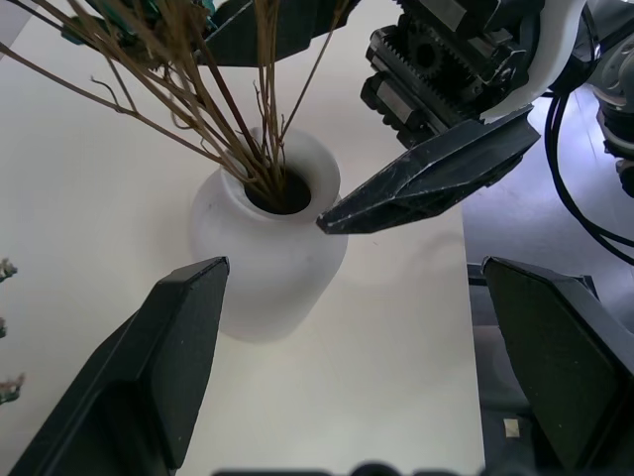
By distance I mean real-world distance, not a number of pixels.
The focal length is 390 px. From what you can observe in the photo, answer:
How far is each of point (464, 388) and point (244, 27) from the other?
0.840 feet

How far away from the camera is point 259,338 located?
0.25 metres

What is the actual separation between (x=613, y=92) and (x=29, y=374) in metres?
0.39

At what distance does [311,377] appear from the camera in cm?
25.1

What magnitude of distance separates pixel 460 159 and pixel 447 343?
208 mm

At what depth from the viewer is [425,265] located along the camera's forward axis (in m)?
0.30

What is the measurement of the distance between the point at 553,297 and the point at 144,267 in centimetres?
24.3

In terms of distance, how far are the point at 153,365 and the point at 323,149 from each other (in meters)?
0.12

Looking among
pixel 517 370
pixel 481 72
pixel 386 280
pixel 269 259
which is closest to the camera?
pixel 517 370

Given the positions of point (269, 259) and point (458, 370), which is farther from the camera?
point (458, 370)

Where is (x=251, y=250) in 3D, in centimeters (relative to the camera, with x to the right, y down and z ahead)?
(-2.5, 0.4, 15.1)

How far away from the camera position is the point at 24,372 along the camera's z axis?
22.5 centimetres

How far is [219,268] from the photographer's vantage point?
0.10 metres

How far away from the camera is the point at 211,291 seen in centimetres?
9.1

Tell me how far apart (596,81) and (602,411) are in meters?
0.25

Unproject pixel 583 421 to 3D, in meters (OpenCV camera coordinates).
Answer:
(0.045, 0.031, 0.065)

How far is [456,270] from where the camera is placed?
306mm

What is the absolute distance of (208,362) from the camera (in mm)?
86

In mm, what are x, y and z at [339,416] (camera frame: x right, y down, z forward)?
(14, 111, 244)

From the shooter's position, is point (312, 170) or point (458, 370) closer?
point (312, 170)

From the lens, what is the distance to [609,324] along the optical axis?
67mm

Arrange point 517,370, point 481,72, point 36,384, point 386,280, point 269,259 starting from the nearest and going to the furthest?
point 517,370 < point 481,72 < point 269,259 < point 36,384 < point 386,280
